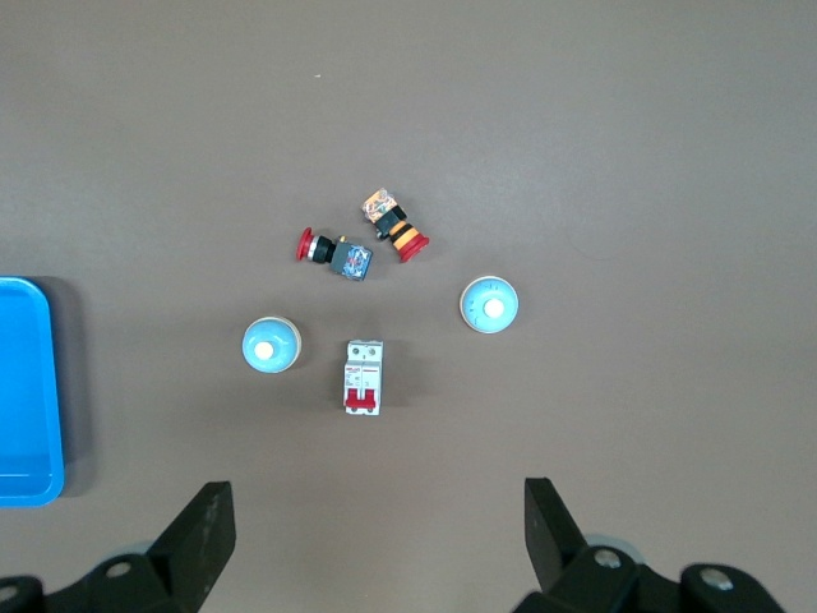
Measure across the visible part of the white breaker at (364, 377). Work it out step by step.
True size ~ 3.7 cm
Opposite edges: (344, 376), (380, 378)
Size in the image = sqrt((380 - 344)**2 + (378 - 376)**2) = 36 px
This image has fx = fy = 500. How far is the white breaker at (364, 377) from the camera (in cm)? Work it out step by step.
Distance from the camera = focal length * true size / size in the image = 500 * 3.7 / 36 = 51.4 cm
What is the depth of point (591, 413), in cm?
57.9
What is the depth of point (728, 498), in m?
0.594
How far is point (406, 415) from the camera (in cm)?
57.8
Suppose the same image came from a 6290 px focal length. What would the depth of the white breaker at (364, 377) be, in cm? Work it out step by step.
Distance from the camera = focal length * true size / size in the image = 6290 * 3.7 / 36 = 646.5 cm
